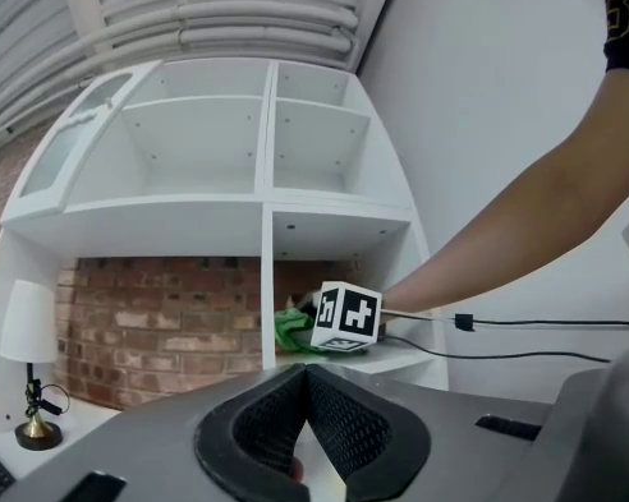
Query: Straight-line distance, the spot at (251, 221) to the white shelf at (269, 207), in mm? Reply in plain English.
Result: About 72 millimetres, straight-line.
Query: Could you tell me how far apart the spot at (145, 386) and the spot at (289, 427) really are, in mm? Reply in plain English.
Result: They're about 595 millimetres apart.
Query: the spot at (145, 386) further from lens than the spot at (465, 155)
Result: No.
